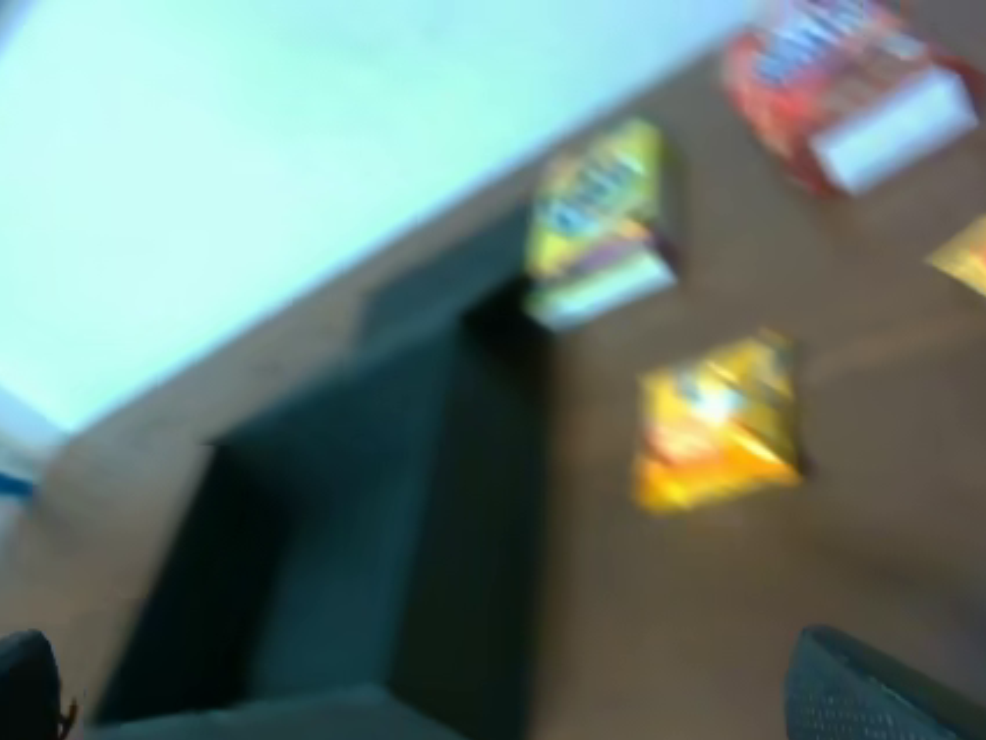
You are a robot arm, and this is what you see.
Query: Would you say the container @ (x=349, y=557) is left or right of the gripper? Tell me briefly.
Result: Looks like left.
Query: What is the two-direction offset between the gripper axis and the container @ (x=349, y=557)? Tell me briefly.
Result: The gripper should go 3.7 cm left and 18.3 cm down.
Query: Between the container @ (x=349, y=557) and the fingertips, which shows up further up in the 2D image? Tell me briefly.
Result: The container @ (x=349, y=557) is further up in the 2D image.
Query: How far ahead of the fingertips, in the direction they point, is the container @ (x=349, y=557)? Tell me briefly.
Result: That'd be 28.6 cm.
